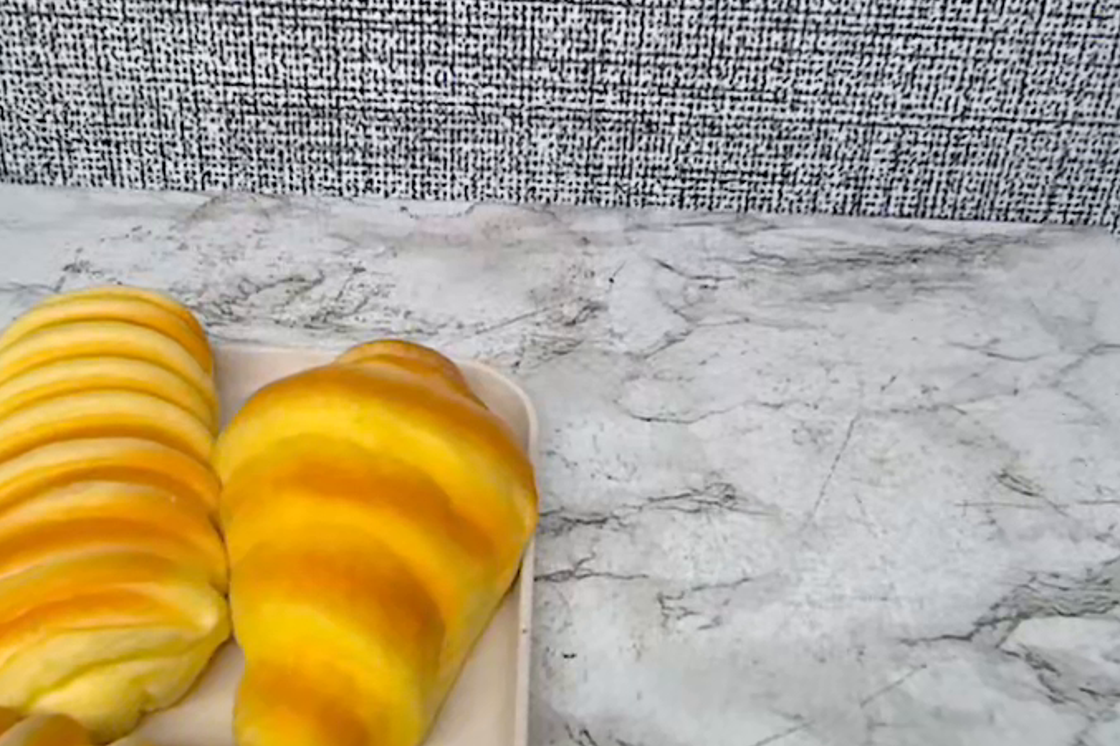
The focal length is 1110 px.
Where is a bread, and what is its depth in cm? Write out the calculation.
Position in the image: (382, 506)
Edge pixels: (230, 602), (509, 583)
Apparent size = sqrt((509 - 230)**2 + (602 - 583)**2) = 280 px
Physical size ~ 6.3 cm
Distance from the camera = focal length * physical size / apparent size = 1110 * 6.3 / 280 = 25.0 cm
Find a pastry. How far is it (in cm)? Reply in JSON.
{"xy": [73, 574], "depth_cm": 23.7}
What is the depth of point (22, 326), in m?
0.308
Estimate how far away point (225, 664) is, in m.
0.265
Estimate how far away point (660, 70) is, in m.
0.465
